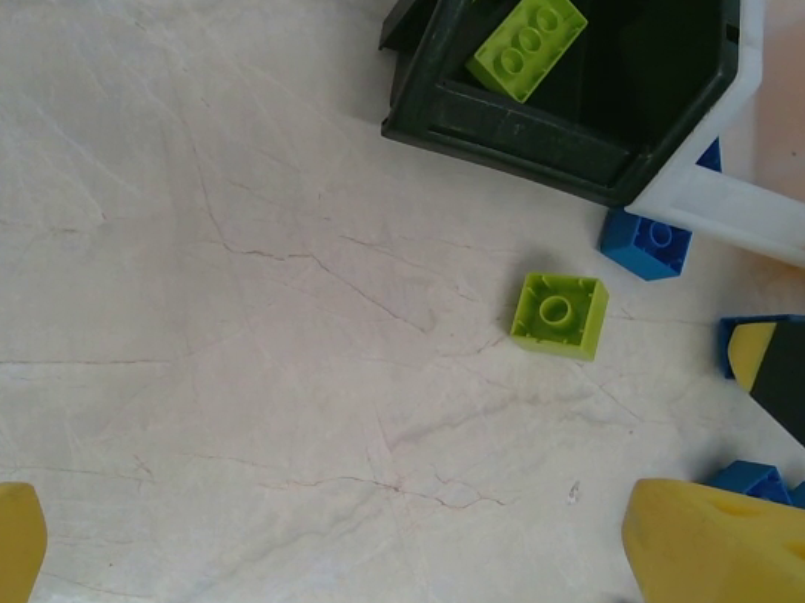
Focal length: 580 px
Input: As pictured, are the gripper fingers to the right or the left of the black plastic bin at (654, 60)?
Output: left
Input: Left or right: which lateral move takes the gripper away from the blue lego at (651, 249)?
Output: left
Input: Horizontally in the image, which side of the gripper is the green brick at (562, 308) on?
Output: right
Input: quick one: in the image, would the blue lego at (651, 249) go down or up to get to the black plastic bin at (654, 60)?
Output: up
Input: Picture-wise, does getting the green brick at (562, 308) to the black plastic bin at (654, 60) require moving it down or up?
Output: up
